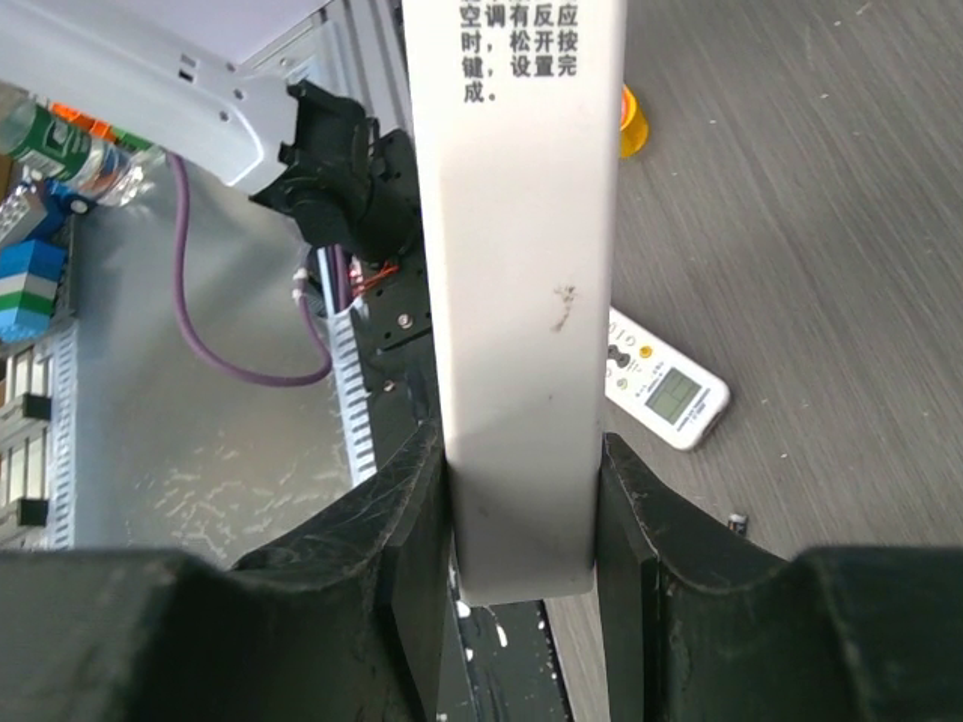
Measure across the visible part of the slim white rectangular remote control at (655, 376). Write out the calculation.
Physical span: about 4.8 cm
Edges: (630, 413), (673, 350)
Span in the image = sqrt((673 - 630)^2 + (413 - 350)^2) = 76 px
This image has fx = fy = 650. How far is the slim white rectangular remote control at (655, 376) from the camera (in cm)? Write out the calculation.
Distance from the camera = focal length * physical span / span in the image = 650 * 4.8 / 76 = 41.1 cm
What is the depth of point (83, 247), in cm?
76.1
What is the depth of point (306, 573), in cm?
6.3
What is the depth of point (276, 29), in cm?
69.2
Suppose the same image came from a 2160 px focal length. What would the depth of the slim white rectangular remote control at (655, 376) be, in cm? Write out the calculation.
Distance from the camera = focal length * physical span / span in the image = 2160 * 4.8 / 76 = 136.4 cm
